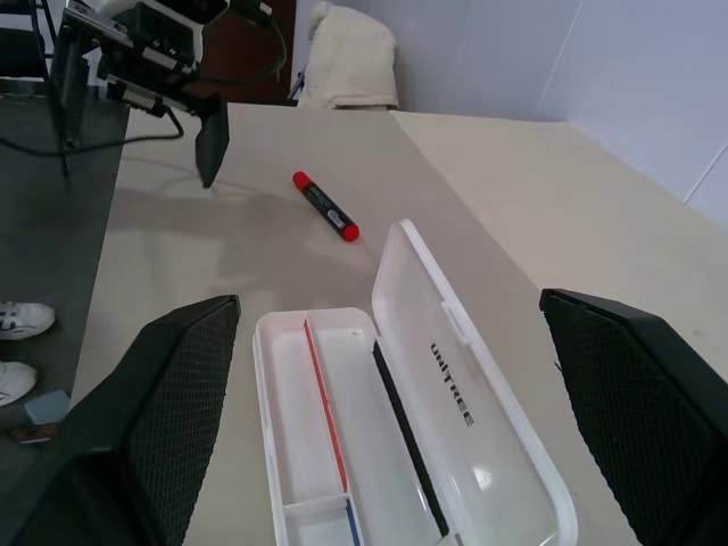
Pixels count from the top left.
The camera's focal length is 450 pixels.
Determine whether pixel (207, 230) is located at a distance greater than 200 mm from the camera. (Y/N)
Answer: Y
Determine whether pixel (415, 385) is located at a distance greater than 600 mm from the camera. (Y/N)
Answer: N
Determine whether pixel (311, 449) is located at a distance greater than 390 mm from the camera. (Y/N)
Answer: N
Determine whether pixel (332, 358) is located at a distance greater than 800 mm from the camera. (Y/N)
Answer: N
